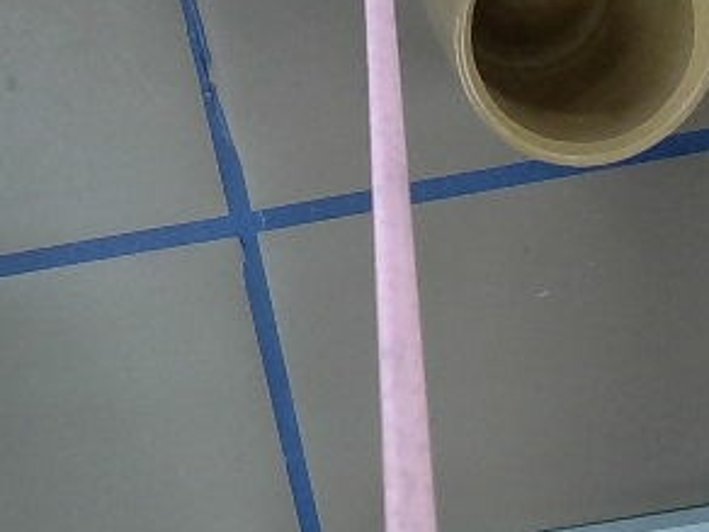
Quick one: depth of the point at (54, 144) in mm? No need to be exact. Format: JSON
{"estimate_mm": 479}
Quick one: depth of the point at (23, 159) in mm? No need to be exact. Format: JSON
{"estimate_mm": 481}
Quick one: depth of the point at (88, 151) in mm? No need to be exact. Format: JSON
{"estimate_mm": 480}
